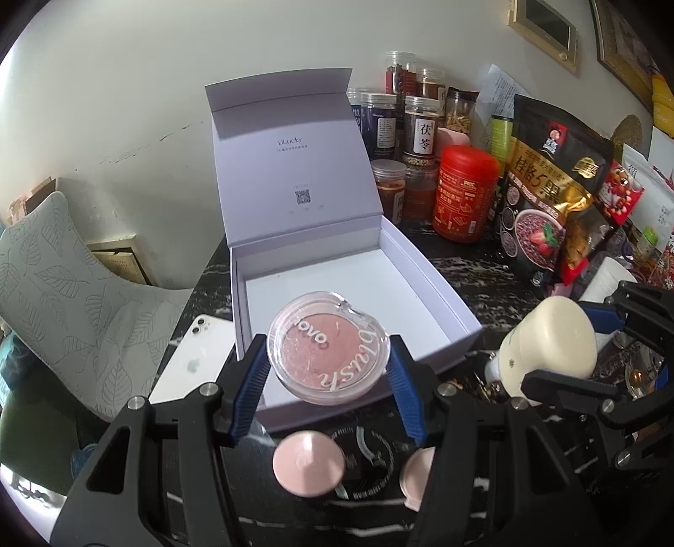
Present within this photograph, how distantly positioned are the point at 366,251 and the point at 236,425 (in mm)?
349

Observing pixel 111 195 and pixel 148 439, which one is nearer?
pixel 148 439

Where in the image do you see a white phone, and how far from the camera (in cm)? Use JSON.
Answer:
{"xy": [194, 358], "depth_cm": 25.5}

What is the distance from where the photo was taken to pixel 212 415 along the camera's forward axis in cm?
6.5

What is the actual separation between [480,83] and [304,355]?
599mm

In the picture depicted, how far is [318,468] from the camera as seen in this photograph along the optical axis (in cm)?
13.7

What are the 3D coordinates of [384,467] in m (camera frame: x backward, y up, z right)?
(-0.152, -0.151, 0.042)

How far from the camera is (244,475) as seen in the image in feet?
0.55

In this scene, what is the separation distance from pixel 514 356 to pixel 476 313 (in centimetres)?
21.8

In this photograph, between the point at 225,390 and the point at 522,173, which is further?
the point at 522,173

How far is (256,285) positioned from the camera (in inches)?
13.72

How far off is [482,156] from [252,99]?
1.224ft

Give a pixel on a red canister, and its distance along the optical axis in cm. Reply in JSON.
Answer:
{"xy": [466, 194], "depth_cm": 34.9}

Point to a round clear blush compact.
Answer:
(327, 347)

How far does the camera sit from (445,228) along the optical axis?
0.41 metres

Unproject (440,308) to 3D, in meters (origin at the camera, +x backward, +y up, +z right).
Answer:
(-0.279, -0.045, 0.129)

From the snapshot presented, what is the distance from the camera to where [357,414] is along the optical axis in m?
0.22

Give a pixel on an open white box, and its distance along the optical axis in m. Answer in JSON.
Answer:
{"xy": [426, 290], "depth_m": 0.303}

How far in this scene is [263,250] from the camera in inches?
13.50

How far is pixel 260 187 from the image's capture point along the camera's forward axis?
1.094 ft

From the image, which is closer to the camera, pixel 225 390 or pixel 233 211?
pixel 225 390
